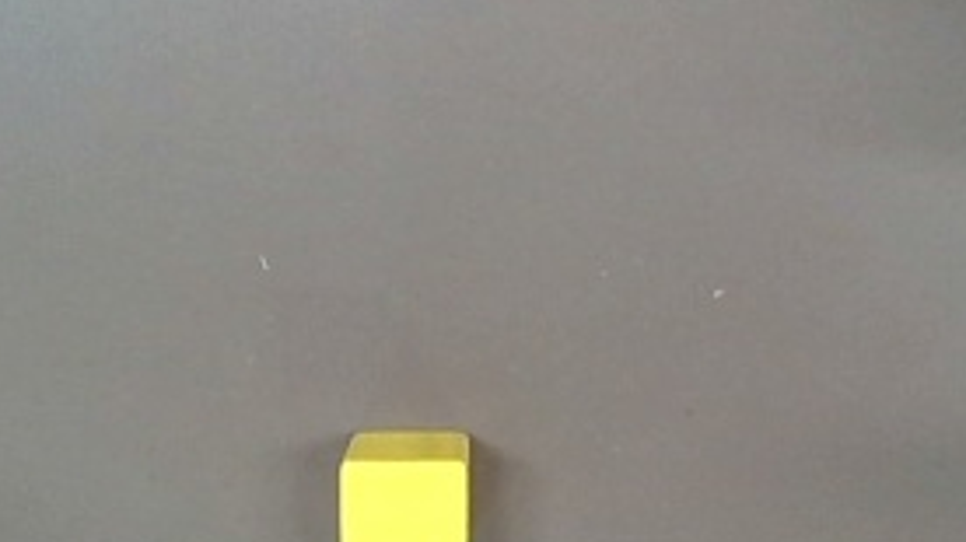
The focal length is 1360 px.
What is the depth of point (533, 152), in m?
0.562
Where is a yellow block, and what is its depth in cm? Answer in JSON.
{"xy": [400, 505], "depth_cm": 52.8}
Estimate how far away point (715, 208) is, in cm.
56.3
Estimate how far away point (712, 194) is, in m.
0.563
